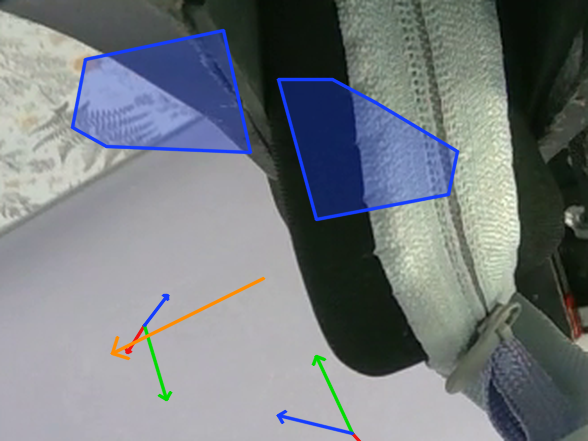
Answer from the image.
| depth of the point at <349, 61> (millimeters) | 105 |
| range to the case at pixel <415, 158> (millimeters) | 105 |
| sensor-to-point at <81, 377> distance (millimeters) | 868 |
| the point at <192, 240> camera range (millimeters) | 871 |
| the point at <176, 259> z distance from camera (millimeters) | 871 |
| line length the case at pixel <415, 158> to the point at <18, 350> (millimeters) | 870 |
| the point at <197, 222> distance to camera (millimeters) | 875 |
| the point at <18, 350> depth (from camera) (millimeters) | 899 |
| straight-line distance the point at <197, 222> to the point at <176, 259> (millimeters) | 47 |
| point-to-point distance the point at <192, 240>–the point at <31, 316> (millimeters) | 205 |
